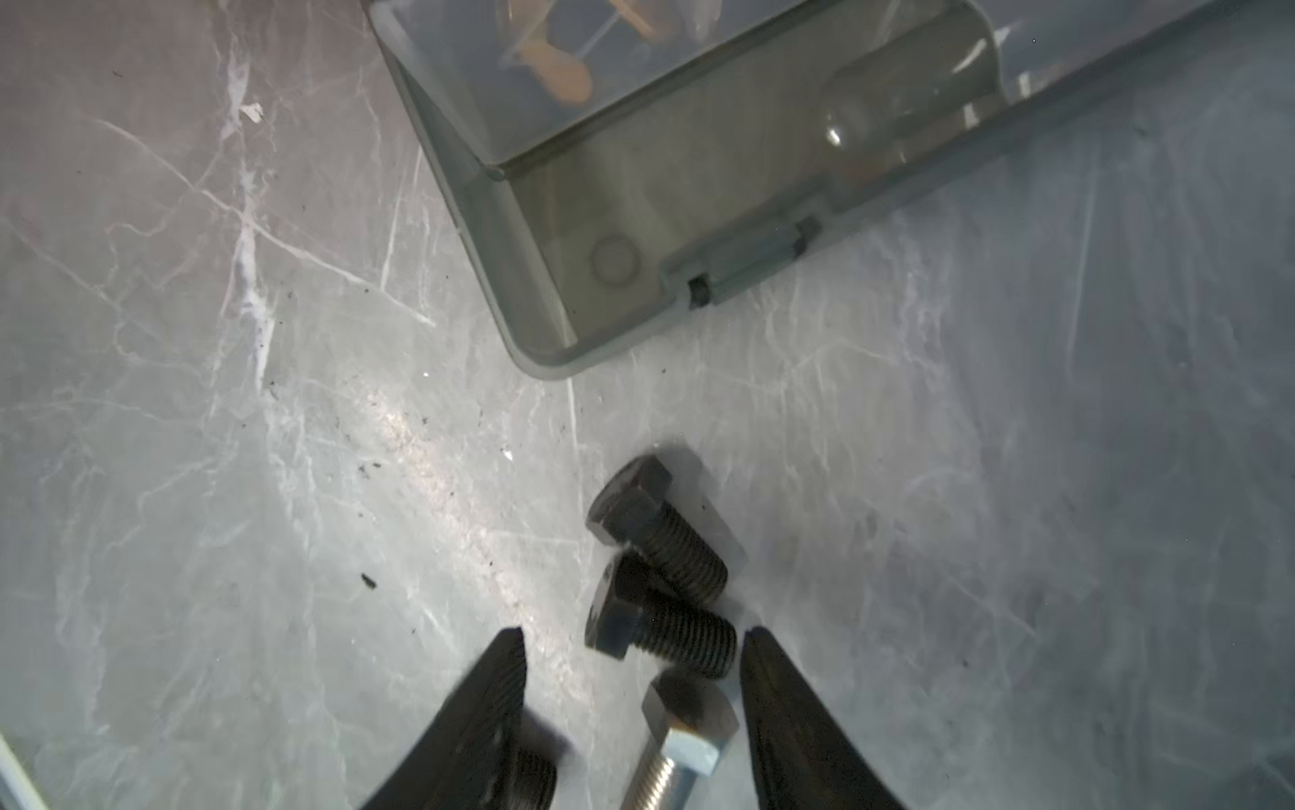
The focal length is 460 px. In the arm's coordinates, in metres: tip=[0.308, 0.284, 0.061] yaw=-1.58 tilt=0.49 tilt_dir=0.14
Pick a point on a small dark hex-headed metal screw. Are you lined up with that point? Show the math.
Small dark hex-headed metal screw: pixel (631, 518)
Spot straight below the gripper: (635, 601)
Offset right in the image ≈ -0.001 m
Offset up in the image ≈ 0.020 m
Image right, in the arm's axes = (cos(yaw), sin(yaw)) = (cos(-1.58), sin(-1.58)) = (-0.009, -1.000)
Image up, in the arm's axes = (-sin(yaw), cos(yaw)) = (1.000, -0.009)
Move = offset right × image right + offset up × image up = -0.001 × (-0.009, -1.000) + 0.020 × (1.000, -0.009) = (0.020, 0.001) m
Goal = tip + move = (0.308, 0.284) + (0.020, 0.001) = (0.328, 0.285) m
Length of the move = √(0.020² + 0.001²) = 0.02002 m
Lined up (within 0.02 m)? 0.02002 ≥ 0.02, so no
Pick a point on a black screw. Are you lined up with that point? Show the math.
Black screw: pixel (533, 769)
Spot straight below the gripper: (635, 601)
Offset right in the image ≈ -0.031 m
Offset up in the image ≈ -0.052 m
Image right, in the arm's axes = (cos(yaw), sin(yaw)) = (cos(-1.58), sin(-1.58)) = (-0.009, -1.000)
Image up, in the arm's axes = (-sin(yaw), cos(yaw)) = (1.000, -0.009)
Move = offset right × image right + offset up × image up = -0.031 × (-0.009, -1.000) + (-0.052) × (1.000, -0.009) = (-0.052, 0.031) m
Goal = tip + move = (0.308, 0.284) + (-0.052, 0.031) = (0.256, 0.315) m
Length of the move = √((-0.052)² + 0.031²) = 0.061 m
Lined up (within 0.02 m)? 0.061 ≥ 0.02, so no
